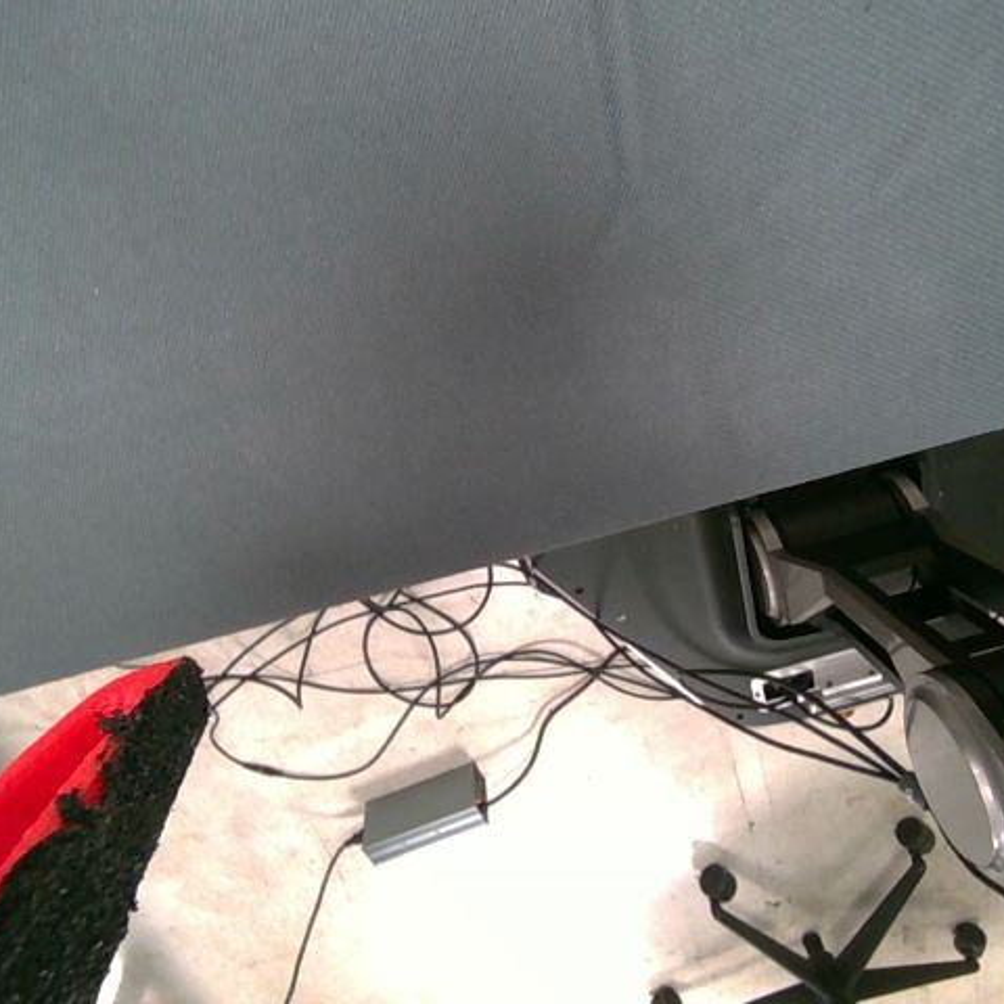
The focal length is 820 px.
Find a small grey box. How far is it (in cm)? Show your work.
Position in the image: (423, 810)
Edge pixels: (360, 838), (484, 789)
Size in the image = sqrt((484 - 360)^2 + (838 - 789)^2) = 133 px
Real size ≈ 20.9 cm
Distance from the camera = focal length * real size / size in the image = 820 * 20.9 / 133 = 128.9 cm
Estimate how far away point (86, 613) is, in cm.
16.4
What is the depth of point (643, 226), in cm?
14.0
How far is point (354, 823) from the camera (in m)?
1.318
